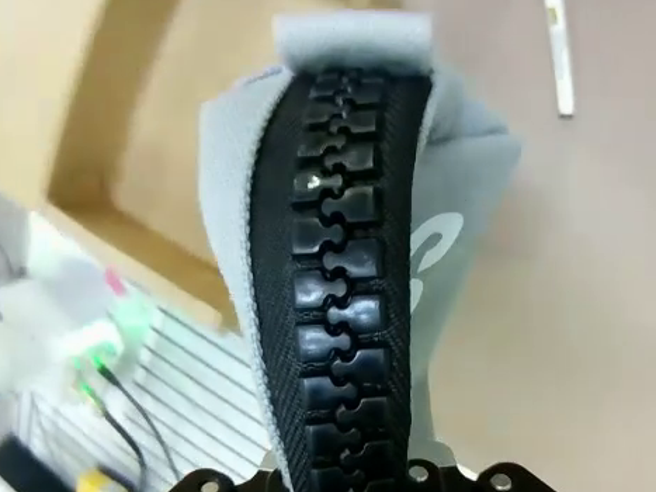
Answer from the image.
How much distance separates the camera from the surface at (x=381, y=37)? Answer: About 8.5 centimeters
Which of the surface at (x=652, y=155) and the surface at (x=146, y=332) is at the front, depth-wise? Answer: The surface at (x=652, y=155)
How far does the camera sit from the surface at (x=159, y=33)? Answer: About 38.1 centimeters
